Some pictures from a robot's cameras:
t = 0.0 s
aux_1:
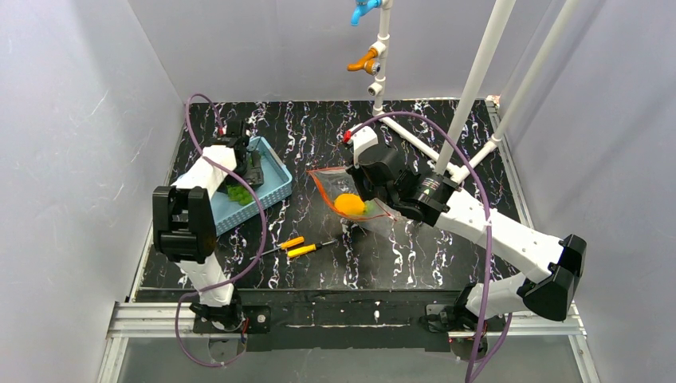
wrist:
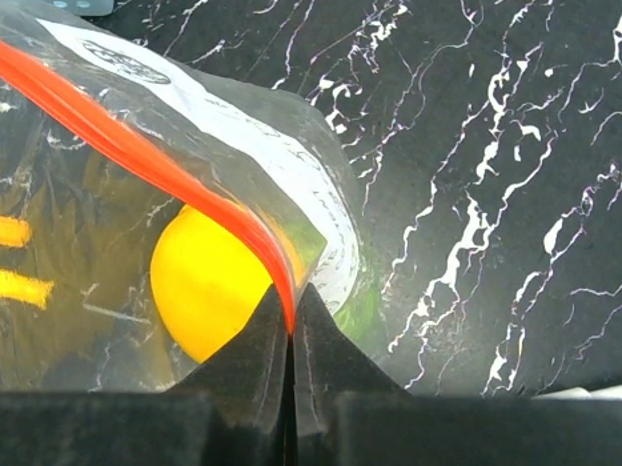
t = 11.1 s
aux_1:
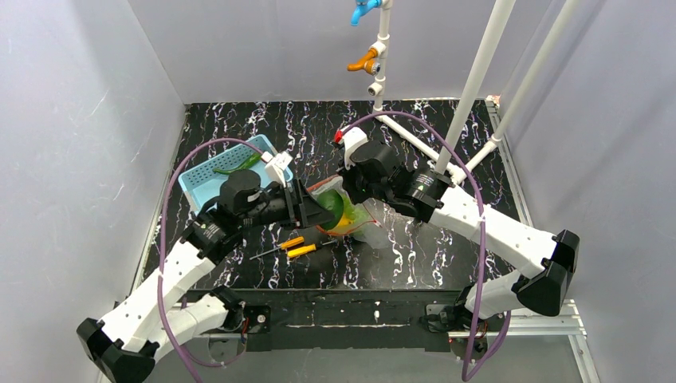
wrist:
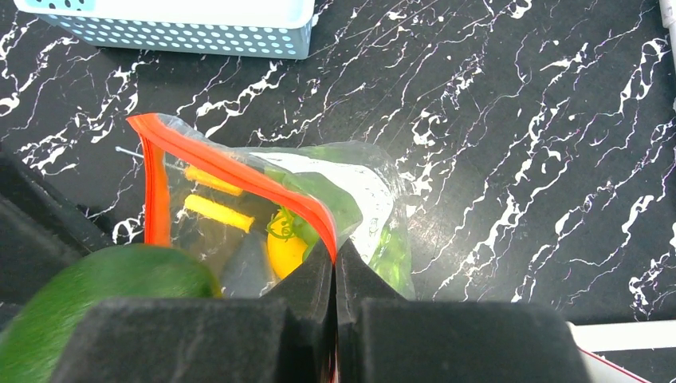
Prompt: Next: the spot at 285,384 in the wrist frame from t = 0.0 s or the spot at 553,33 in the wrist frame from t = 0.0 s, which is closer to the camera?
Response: The closer one is the spot at 285,384 in the wrist frame from t = 0.0 s.

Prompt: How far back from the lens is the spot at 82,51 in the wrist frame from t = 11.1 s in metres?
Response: Close to 0.416 m.

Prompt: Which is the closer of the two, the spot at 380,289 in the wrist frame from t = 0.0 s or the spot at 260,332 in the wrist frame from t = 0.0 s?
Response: The spot at 260,332 in the wrist frame from t = 0.0 s is nearer the lens.

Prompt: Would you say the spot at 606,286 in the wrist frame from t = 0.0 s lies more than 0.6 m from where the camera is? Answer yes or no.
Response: no

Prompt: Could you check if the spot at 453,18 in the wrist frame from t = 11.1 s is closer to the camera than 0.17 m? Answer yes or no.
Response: no

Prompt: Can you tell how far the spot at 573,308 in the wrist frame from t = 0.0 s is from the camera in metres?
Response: It's about 0.412 m away.

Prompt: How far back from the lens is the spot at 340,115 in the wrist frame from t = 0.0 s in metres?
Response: The spot at 340,115 in the wrist frame from t = 0.0 s sits about 0.408 m away.

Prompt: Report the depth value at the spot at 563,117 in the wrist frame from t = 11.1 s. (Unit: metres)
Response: 0.391 m, roughly.

